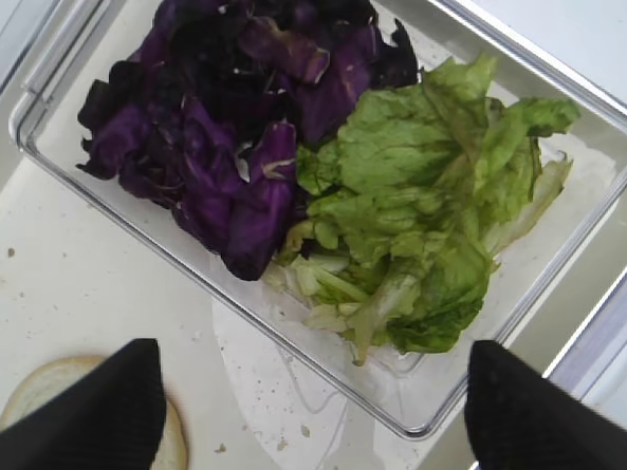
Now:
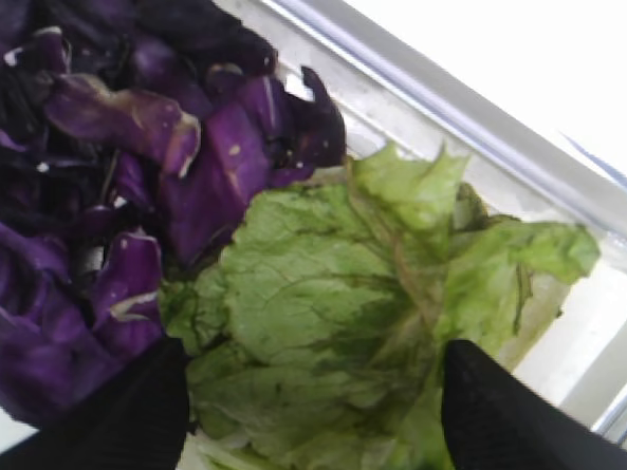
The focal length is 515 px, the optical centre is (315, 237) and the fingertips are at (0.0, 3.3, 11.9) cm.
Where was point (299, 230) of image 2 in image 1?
[389, 116]
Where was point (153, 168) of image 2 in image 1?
[295, 83]
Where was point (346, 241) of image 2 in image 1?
[419, 123]
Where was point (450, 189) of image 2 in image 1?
[487, 76]
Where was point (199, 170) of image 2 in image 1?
[325, 82]
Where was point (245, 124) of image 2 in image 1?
[356, 54]
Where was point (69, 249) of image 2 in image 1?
[236, 134]
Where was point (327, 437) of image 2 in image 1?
[402, 234]
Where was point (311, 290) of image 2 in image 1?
[394, 154]
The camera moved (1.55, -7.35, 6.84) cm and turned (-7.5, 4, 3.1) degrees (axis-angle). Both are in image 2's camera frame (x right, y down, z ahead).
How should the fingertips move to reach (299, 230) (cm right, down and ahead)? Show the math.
Same point in image 1: (389, 116)
Lens distortion: small
Corrected for the turn = (389, 116) rotated by (7.5, -4, -3.1) degrees = (346, 40)
Parallax in y = 40 - 230 = -190 px
Pixels from centre = 40 - 237 = -197 px
Depth = (focal length * move down - pixels from centre * move ahead) / parallax = (515 * (-7.35) - (-197) * 6.84) / (-190) = (-3785.25 - (-1347.48)) / (-190) = -2437.77 / (-190) = 12.8 cm
Right of the camera = (x - centre x) * depth / focal length = (299 - 315) * 12.8 / 515 = -0.4 cm
Down from the camera = (y - centre y) * depth / focal length = (230 - 237) * 12.8 / 515 = -0.2 cm
From the fingertips = (right, down, depth) - fingertips = (-0.4, -0.2, 12.8) - (0.0, 3.3, 11.9) = (-0.4, -3.5, 0.9) cm
Is that point where the fingertips would close? no
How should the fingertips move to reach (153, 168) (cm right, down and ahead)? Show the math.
Same point in image 1: (295, 83)
Lens distortion: small
Corrected for the turn = (295, 83) rotated by (7.5, -4, -3.1) degrees = (246, 7)
Parallax in y = 7 - 168 = -161 px
Pixels from centre = 7 - 237 = -230 px
Depth = (focal length * move down - pixels from centre * move ahead) / parallax = (515 * (-7.35) - (-230) * 6.84) / (-161) = (-3785.25 - (-1573.2)) / (-161) = -2212.05 / (-161) = 13.7 cm
Right of the camera = (x - centre x) * depth / focal length = (153 - 315) * 13.7 / 515 = -4.3 cm
Down from the camera = (y - centre y) * depth / focal length = (168 - 237) * 13.7 / 515 = -1.8 cm
From the fingertips = (right, down, depth) - fingertips = (-4.3, -1.8, 13.7) - (0.0, 3.3, 11.9) = (-4.3, -5.1, 1.8) cm
Is that point where the fingertips would close? no
